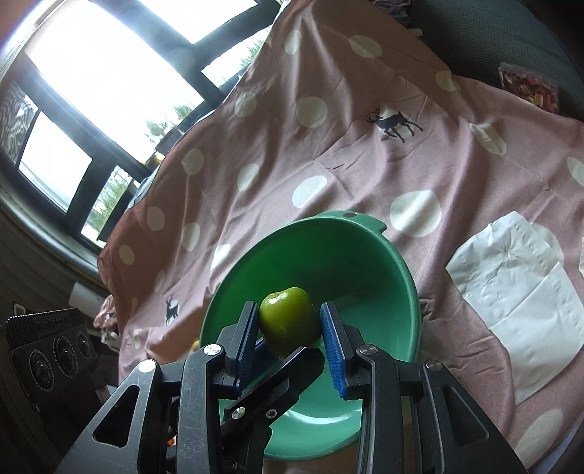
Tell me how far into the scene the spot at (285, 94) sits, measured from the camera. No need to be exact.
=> Approx. 40 centimetres.
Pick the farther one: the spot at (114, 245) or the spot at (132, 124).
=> The spot at (132, 124).
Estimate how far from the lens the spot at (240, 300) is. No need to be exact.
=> Approx. 24 centimetres.
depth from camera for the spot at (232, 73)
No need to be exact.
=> Approx. 91 centimetres.
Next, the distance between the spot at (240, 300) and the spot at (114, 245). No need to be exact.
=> Approx. 63 centimetres.
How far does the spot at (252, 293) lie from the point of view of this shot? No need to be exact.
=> Approx. 25 centimetres.
